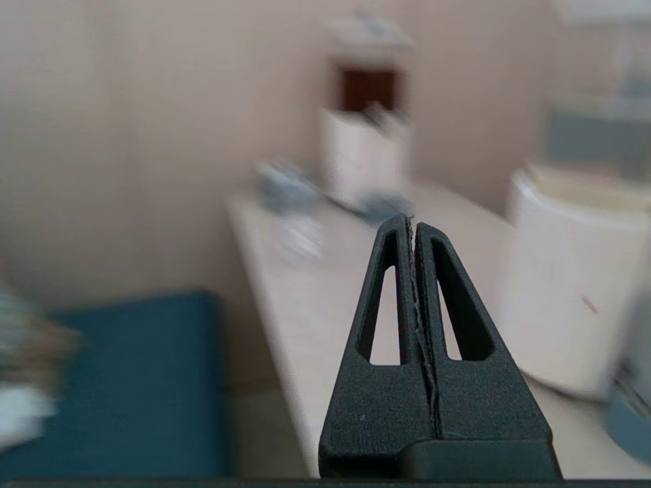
Prompt: Is it the point at (178, 152) or the point at (236, 300) that's closer to the camera?
Response: The point at (178, 152)

Prompt: Compute the depth of the point at (191, 201) in camera coordinates. (in cm)
Response: 134 centimetres

Prompt: What is the Euclidean distance between the point at (484, 198) and the point at (151, 199) (cm)?
Response: 114 centimetres

Prompt: Estimate the distance from the camera to the point at (120, 287). (in cm)
Response: 137 centimetres

Prompt: does the camera sit more than 180 centimetres from the point at (151, 199)
(yes/no)
Response: No

Prompt: As seen in the photo, which lies farther from the camera: the point at (173, 95) or the point at (484, 198)?
Response: The point at (484, 198)

Prompt: How far do you reckon the point at (236, 300) is from the point at (120, 287) (cm)?
Response: 34 centimetres

Prompt: Roughly how far is the point at (191, 201) from the point at (173, 95) in the actual scene (cm)?
Response: 30 centimetres

